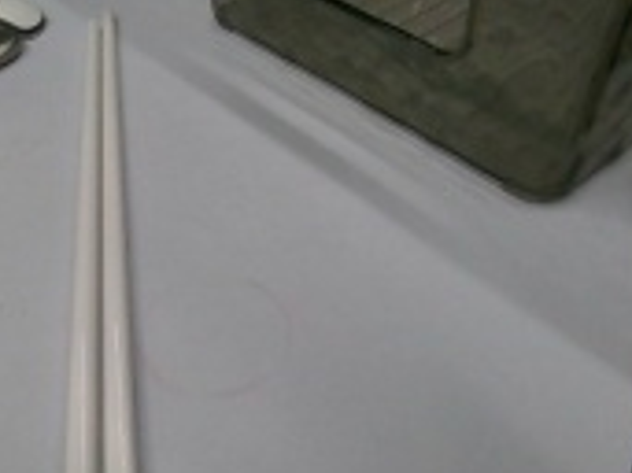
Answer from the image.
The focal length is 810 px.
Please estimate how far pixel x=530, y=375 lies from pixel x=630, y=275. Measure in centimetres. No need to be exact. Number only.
4
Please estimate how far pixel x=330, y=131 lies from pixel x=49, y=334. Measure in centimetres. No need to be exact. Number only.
11
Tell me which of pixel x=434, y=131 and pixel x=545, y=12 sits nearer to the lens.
pixel x=545, y=12
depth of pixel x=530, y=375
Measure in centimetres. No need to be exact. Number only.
20
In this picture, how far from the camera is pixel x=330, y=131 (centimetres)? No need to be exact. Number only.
26
